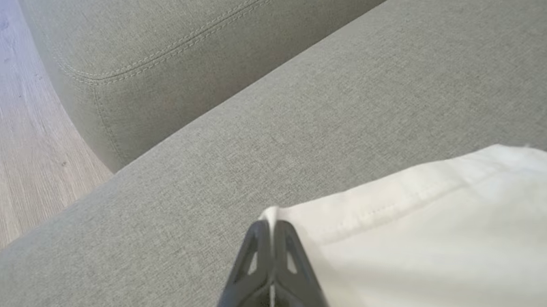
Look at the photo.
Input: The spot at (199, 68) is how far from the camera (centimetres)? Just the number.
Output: 34.9
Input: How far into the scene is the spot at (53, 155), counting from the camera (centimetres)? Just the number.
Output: 73.3
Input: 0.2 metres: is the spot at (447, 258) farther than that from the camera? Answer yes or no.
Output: No
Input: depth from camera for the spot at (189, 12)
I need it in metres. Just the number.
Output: 0.346
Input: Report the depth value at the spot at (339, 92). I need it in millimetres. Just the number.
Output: 225
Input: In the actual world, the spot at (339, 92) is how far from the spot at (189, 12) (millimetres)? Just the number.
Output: 200
